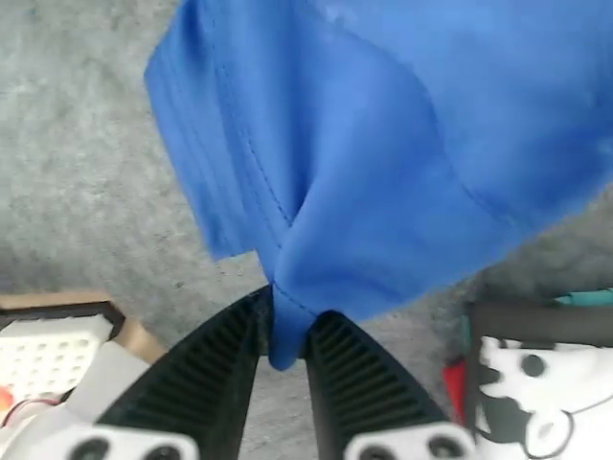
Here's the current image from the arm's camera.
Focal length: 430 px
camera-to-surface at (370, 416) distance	85 millimetres.
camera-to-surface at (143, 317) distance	237 millimetres.
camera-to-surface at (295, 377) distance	256 millimetres.
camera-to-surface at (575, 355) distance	194 millimetres.
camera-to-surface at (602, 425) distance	197 millimetres.
